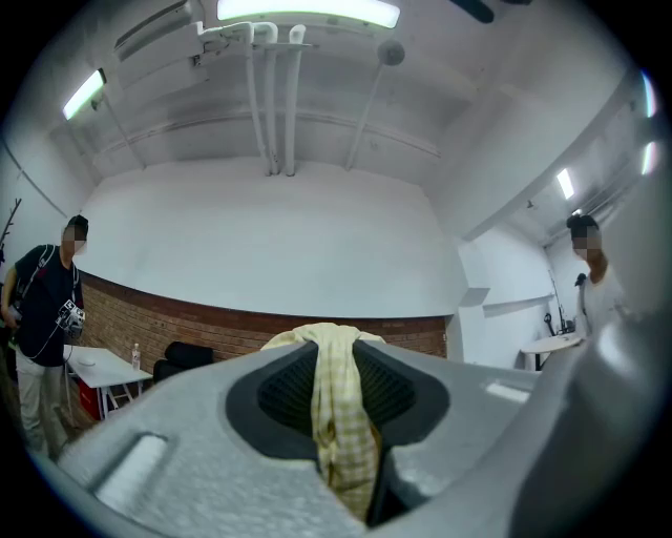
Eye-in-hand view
<question>Checking: how far is pixel (296, 239) from my camera right now (centimeters)?</question>
<answer>Approx. 123 cm</answer>
<question>How much distance lies between pixel (293, 160) and pixel (324, 234), point to point (centimeters)?</question>
<answer>Approx. 84 cm</answer>
<question>Depth reading at pixel (371, 249) (centimeters)?</question>
<answer>Approx. 133 cm</answer>
<question>Can you estimate how far pixel (198, 323) is from pixel (443, 321) (centimeters)?</question>
<answer>Approx. 215 cm</answer>
<question>Please give distance of pixel (279, 331) from pixel (371, 249). Give it in centimeters.</question>
<answer>Approx. 98 cm</answer>
<question>Who's farther from the camera here, pixel (279, 331) or pixel (443, 321)?</question>
<answer>Pixel (443, 321)</answer>
<question>Tell me if pixel (198, 323) is farther away than pixel (293, 160). Return a boolean.</question>
<answer>False</answer>
<question>What's the range from the camera to pixel (324, 234) (centimeters)?</question>
<answer>Approx. 129 cm</answer>
